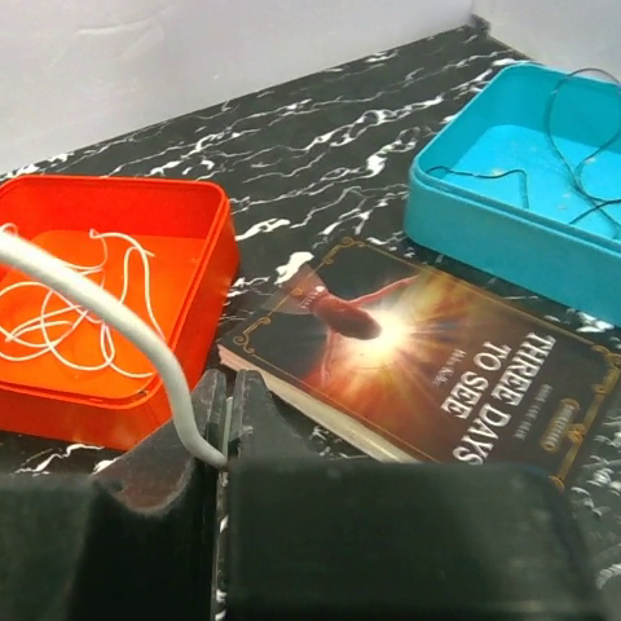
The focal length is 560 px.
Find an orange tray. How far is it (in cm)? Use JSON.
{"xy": [31, 397], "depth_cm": 30.9}
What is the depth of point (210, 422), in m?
0.104
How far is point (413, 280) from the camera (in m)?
0.387
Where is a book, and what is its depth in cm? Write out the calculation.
Position in the image: (435, 374)
Edge pixels: (269, 299), (582, 445)
Span in the image = sqrt((582 - 269)^2 + (445 - 299)^2) = 345 px
Physical span: about 20.3 cm
Depth = focal length * physical span / span in the image = 560 * 20.3 / 345 = 33.0 cm
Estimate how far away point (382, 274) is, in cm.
39.2
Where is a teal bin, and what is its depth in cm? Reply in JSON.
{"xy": [576, 177], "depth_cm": 44.7}
